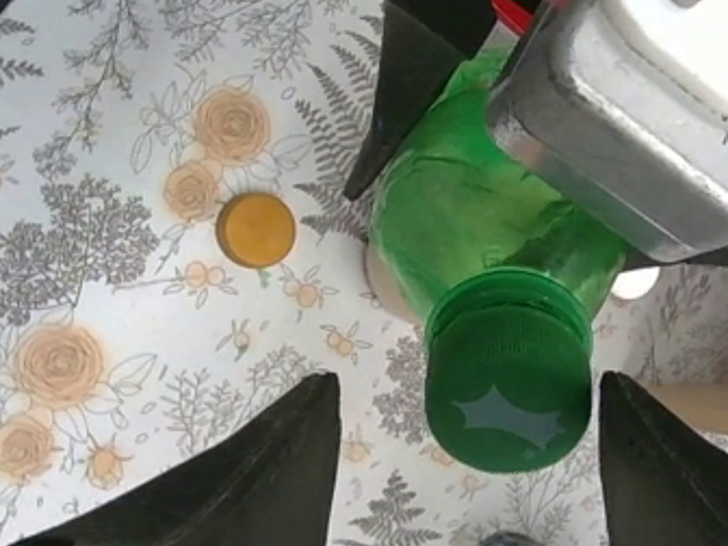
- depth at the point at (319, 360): 48.0 cm
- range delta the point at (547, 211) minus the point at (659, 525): 10.4 cm
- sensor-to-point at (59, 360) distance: 42.9 cm
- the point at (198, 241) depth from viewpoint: 45.3 cm
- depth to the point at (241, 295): 46.2 cm
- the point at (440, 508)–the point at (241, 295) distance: 17.8 cm
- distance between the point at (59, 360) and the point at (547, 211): 30.4 cm
